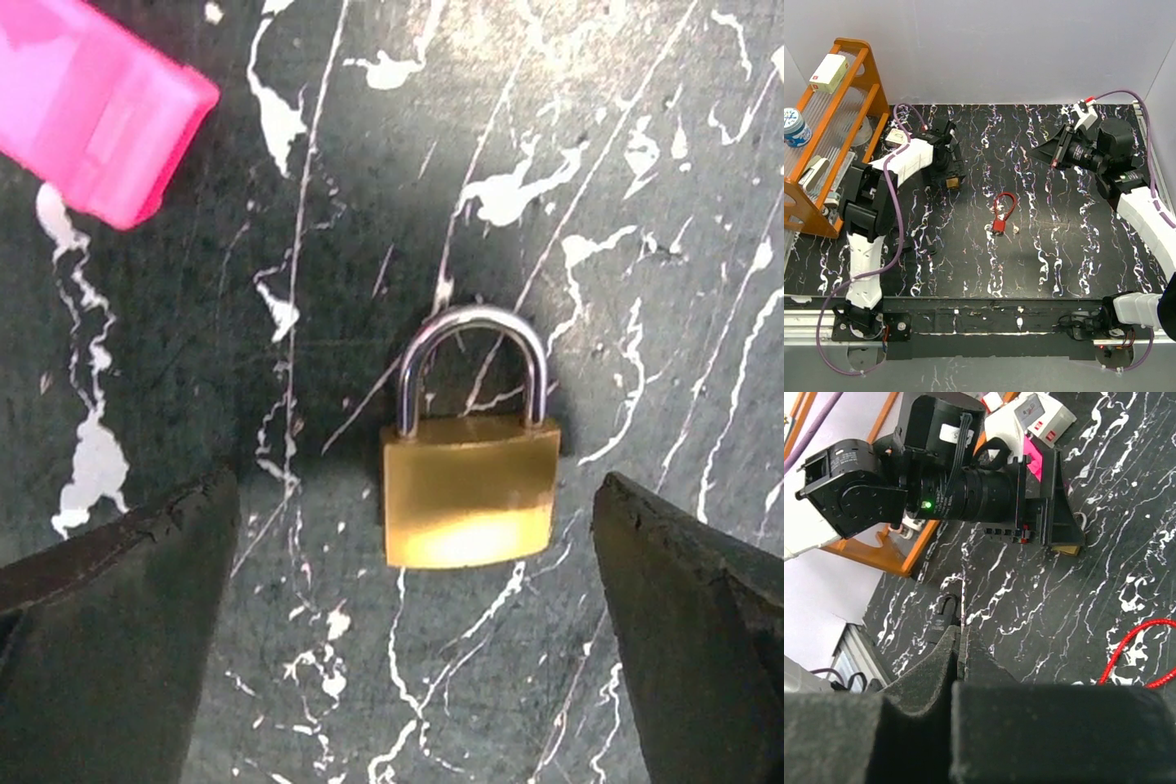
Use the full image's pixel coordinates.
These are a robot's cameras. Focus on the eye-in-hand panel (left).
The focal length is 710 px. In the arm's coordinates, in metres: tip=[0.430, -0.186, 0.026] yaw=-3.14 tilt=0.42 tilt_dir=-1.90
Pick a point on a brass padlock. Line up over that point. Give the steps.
Brass padlock: pixel (473, 473)
Where the gripper would land: (413, 482)
Offset right in the picture ≈ 0.012 m
Offset up in the picture ≈ 0.005 m
Picture right, in the arm's axes = (cos(yaw), sin(yaw)) = (cos(-3.14), sin(-3.14)) = (-1.000, -0.002)
Picture up, in the arm's axes = (-sin(yaw), cos(yaw)) = (0.002, -1.000)
Move = offset right × picture right + offset up × picture up = 0.012 × (-1.000, -0.002) + 0.005 × (0.002, -1.000) = (-0.012, -0.005) m
New position = tip + move = (0.430, -0.186) + (-0.012, -0.005) = (0.418, -0.191) m
Distance to move = √((-0.012)² + (-0.005)²) = 0.013 m
Lined up to begin with (within 0.02 m)? 0.013 < 0.02, so yes
